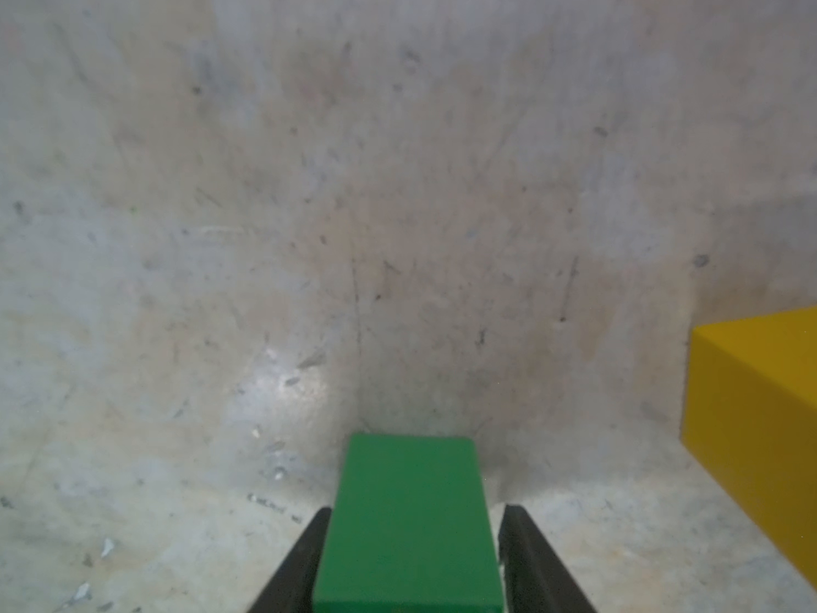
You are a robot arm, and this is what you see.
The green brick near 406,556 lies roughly 3 centimeters from the fingertips.
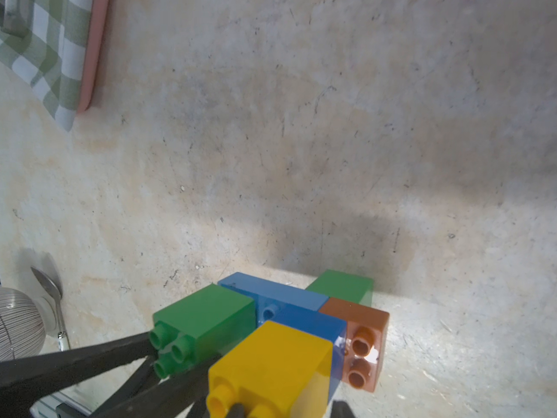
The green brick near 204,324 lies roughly 5 centimeters from the fingertips.
